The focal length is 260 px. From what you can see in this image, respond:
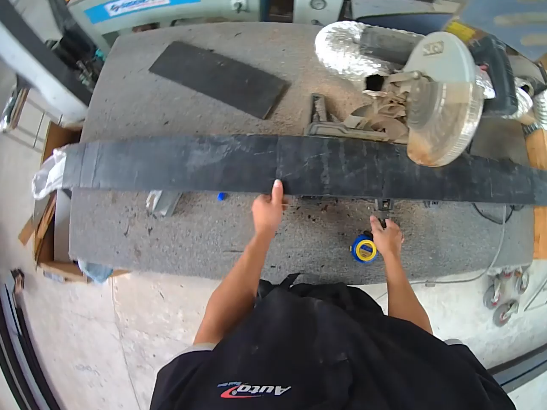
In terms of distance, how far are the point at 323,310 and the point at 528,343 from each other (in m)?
2.700

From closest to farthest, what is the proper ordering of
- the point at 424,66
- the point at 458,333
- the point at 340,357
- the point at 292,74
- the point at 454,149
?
the point at 340,357, the point at 454,149, the point at 424,66, the point at 292,74, the point at 458,333

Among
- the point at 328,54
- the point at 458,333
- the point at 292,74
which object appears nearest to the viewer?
the point at 328,54

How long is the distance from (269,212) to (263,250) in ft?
0.288

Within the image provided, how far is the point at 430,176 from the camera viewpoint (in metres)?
0.623

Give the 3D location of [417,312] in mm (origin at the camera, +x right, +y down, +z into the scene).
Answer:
(295, 232, 457)

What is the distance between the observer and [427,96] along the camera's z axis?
0.382 meters

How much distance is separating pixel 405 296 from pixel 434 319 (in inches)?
52.44

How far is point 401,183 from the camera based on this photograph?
617 millimetres

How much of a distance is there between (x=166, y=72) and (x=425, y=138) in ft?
2.703

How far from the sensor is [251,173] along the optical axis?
2.072 ft

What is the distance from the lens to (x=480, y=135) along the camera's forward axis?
769 millimetres

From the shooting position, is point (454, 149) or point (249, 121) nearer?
point (454, 149)

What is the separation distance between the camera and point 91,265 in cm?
98.5

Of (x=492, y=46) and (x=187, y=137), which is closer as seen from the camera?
(x=492, y=46)

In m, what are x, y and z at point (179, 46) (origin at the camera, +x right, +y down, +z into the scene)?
(-0.363, -0.563, 0.778)

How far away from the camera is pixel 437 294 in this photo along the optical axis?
1.416 meters

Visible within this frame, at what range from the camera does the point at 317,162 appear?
627 millimetres

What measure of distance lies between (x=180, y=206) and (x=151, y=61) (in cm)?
56.0

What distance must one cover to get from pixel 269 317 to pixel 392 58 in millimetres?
604

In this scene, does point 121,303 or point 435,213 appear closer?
point 435,213

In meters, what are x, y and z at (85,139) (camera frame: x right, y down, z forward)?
(-0.703, -0.227, 0.757)

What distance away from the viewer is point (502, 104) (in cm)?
27.5
